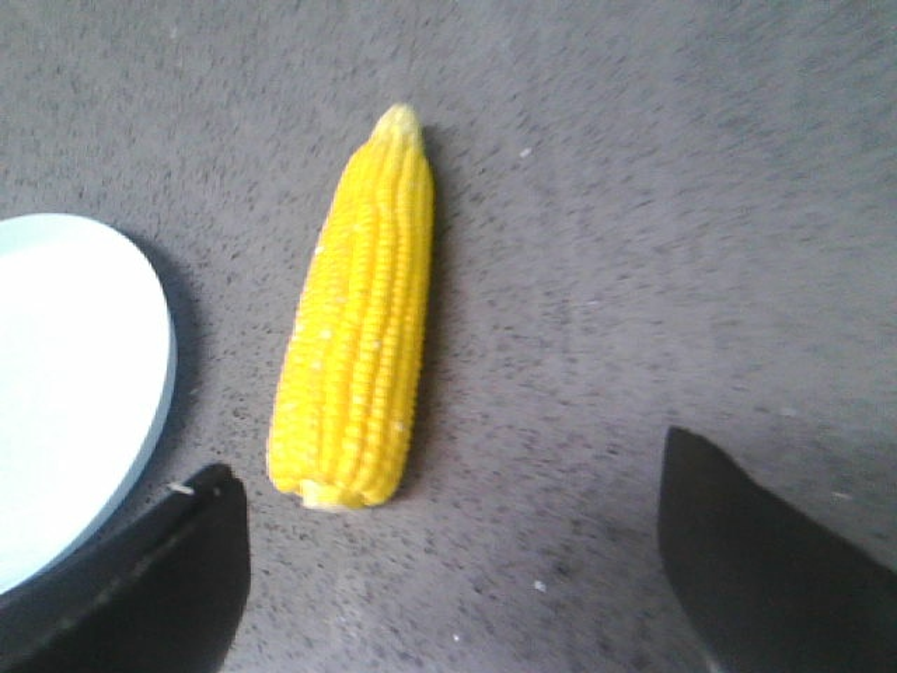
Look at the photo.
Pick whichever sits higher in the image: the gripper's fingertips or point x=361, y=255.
Point x=361, y=255.
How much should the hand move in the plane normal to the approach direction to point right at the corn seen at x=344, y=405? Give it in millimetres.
39mm left, 41mm down.
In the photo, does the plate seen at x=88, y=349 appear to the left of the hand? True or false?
True.
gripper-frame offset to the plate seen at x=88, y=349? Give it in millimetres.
171mm left, 57mm down, 202mm forward.
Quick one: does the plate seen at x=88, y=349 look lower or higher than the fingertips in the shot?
Higher.
